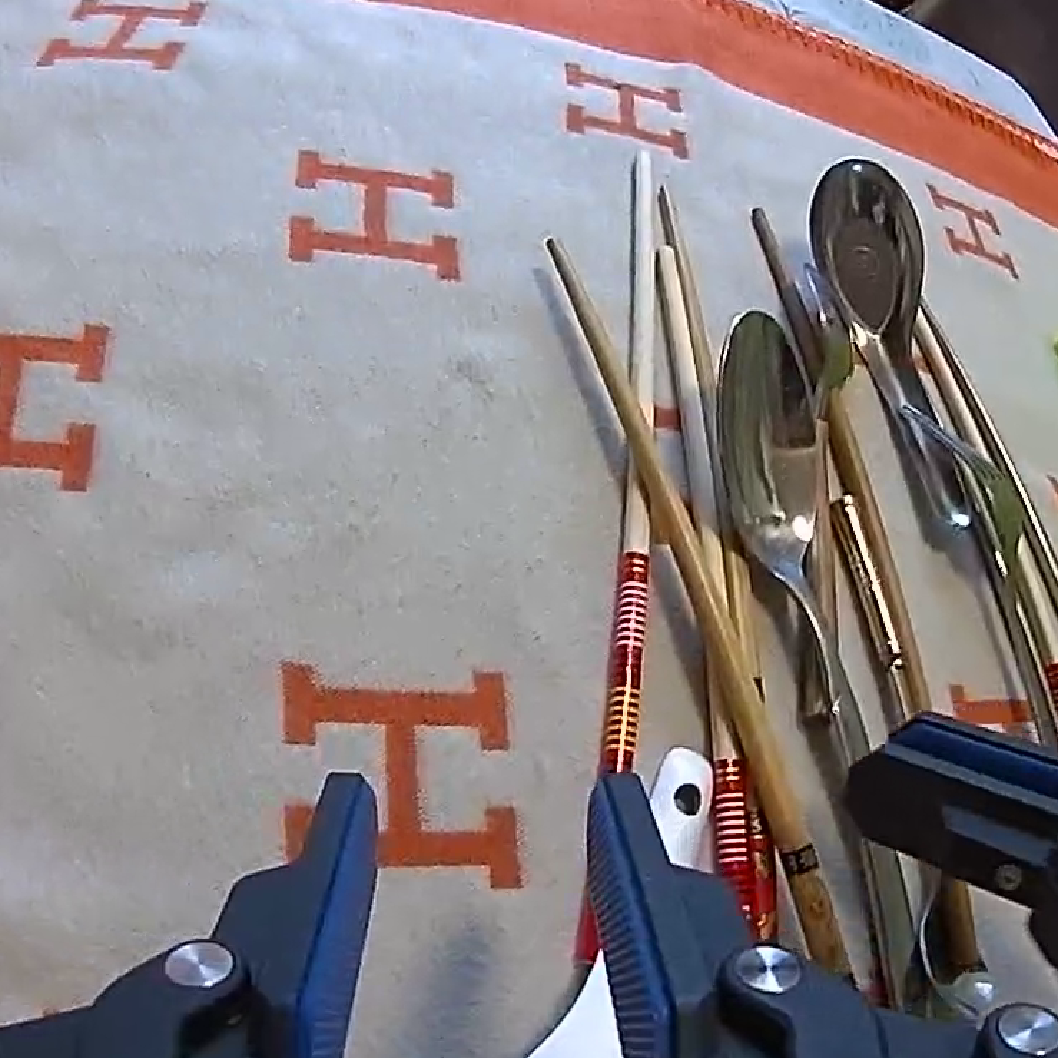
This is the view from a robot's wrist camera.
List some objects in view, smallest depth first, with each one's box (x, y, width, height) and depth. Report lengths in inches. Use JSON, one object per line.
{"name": "metal spoon", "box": [916, 873, 82, 149], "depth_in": 6.7}
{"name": "wooden chopstick", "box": [545, 239, 305, 735], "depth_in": 6.8}
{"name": "wooden chopstick", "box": [657, 188, 120, 751], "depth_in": 6.9}
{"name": "wooden chopstick", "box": [657, 252, 100, 677], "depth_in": 7.0}
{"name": "wooden chopstick", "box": [574, 147, 83, 817], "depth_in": 7.6}
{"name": "metal spoon", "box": [717, 311, 198, 694], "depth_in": 7.8}
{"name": "wooden chopstick", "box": [750, 206, 181, 516], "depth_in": 8.2}
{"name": "metal spoon", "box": [809, 160, 165, 380], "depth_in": 9.9}

